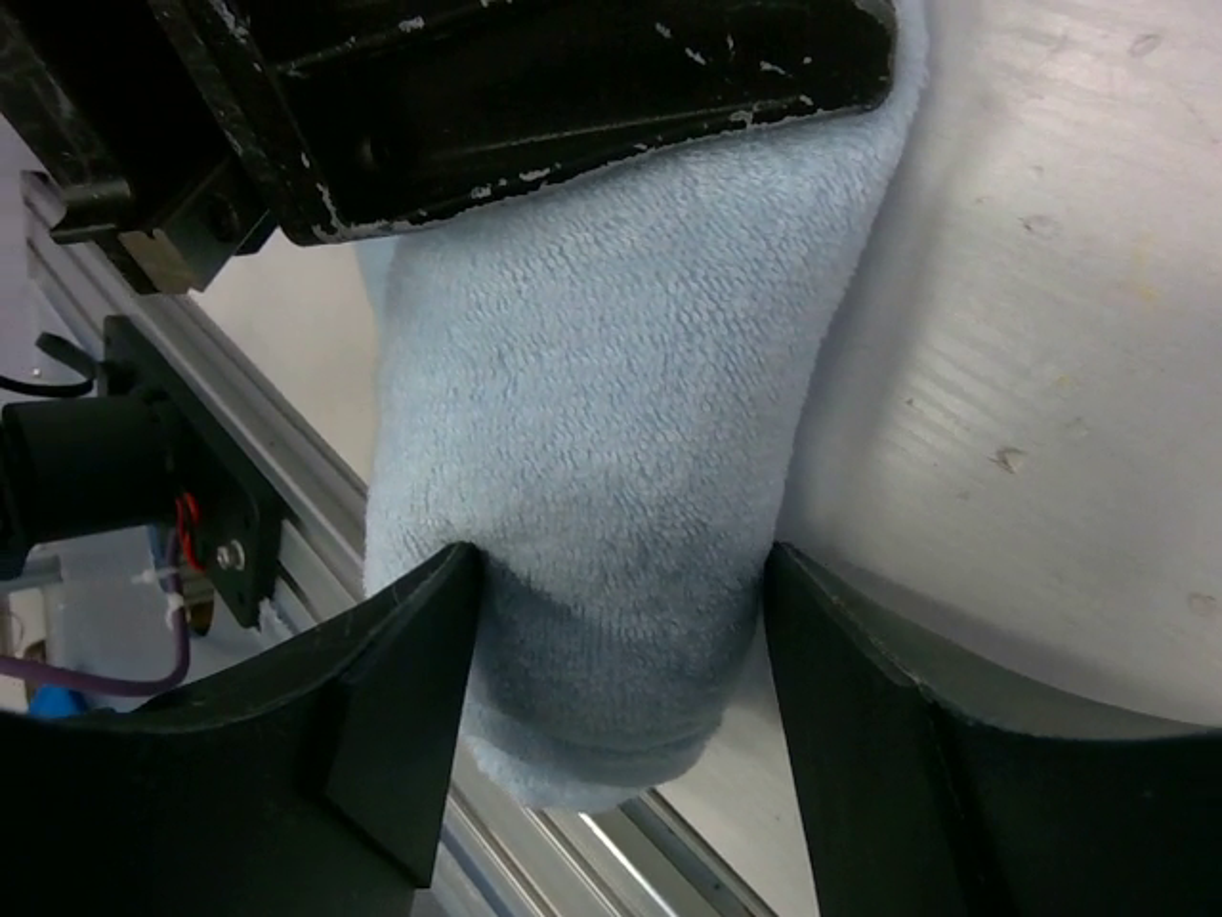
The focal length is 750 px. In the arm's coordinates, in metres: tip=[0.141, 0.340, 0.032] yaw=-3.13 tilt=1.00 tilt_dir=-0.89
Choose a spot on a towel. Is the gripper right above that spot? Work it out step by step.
Towel: at (611, 383)
Spot straight below the gripper: (619, 560)
Offset right in the picture ≈ 0.015 m
Offset up in the picture ≈ 0.036 m
Picture right, in the arm's axes = (cos(yaw), sin(yaw)) = (cos(-3.13), sin(-3.13)) = (-1.000, -0.012)
Picture up, in the arm's axes = (-sin(yaw), cos(yaw)) = (0.012, -1.000)
Move = offset right × picture right + offset up × picture up = 0.015 × (-1.000, -0.012) + 0.036 × (0.012, -1.000) = (-0.015, -0.036) m
Goal = tip + move = (0.141, 0.340) + (-0.015, -0.036) = (0.126, 0.304) m
Length of the move = √((-0.015)² + (-0.036)²) = 0.039 m
Lined up (within 0.02 m)? 0.039 ≥ 0.02, so no
